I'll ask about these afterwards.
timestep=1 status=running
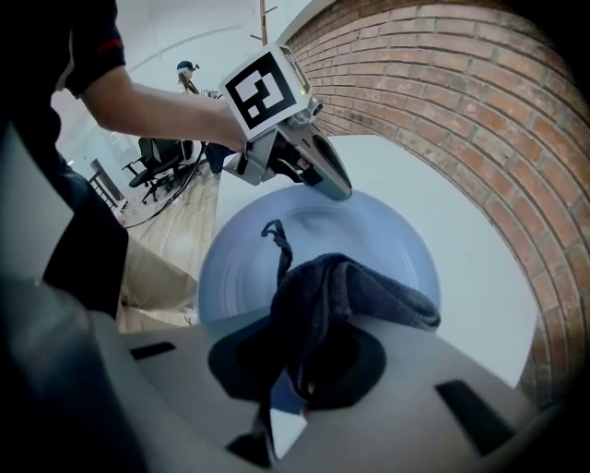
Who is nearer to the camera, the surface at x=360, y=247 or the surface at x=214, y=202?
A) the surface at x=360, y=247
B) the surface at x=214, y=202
A) the surface at x=360, y=247
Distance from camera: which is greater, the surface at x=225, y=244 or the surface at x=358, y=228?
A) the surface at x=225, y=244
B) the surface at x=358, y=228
B) the surface at x=358, y=228
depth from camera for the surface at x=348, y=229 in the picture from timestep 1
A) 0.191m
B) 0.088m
A) 0.191m
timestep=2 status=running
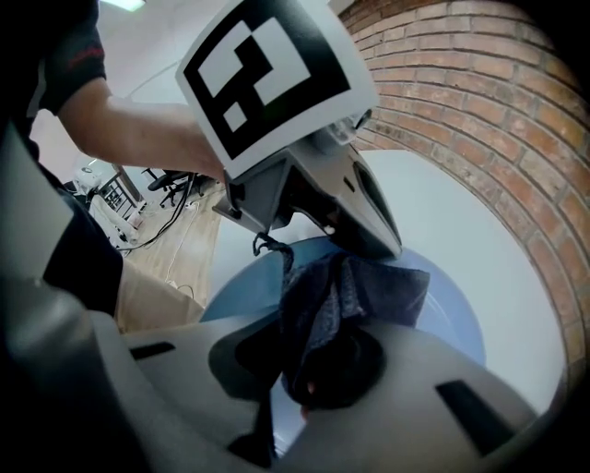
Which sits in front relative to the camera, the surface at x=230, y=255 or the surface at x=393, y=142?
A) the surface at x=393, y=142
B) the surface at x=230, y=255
B) the surface at x=230, y=255
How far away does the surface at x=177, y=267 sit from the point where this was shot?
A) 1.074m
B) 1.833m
A) 1.074m
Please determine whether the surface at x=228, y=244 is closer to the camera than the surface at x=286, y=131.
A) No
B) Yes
A) No
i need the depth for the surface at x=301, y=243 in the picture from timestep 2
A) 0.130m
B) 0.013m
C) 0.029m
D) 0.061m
A) 0.130m
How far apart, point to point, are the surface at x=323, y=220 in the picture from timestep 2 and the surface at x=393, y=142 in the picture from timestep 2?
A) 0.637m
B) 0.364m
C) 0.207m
A) 0.637m
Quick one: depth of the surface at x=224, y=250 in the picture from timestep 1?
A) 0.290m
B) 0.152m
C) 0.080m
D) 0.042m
B) 0.152m
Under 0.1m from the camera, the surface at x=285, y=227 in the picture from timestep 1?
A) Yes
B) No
B) No
